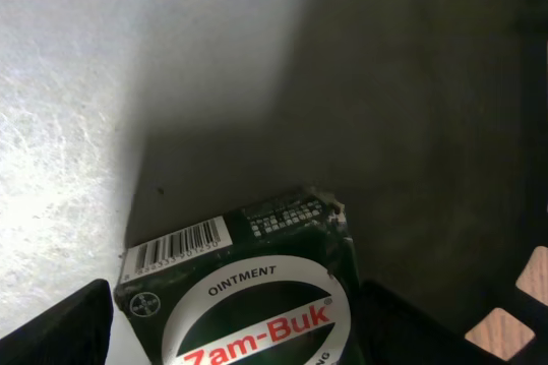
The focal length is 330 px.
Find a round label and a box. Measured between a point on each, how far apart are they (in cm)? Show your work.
Round label: pixel (267, 303), depth ~ 9.0 cm
Box: pixel (236, 288), depth ~ 8.7 cm
Offset across the image ~ 1.0 cm
Depth offset = 9.0 - 8.7 = 0.3 cm
Distance = sqrt(offset across the image**2 + depth offset**2) = sqrt(1.0**2 + 0.3**2) = 1.0 cm
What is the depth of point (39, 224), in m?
0.095
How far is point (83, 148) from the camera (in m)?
0.090
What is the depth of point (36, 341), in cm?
6.6
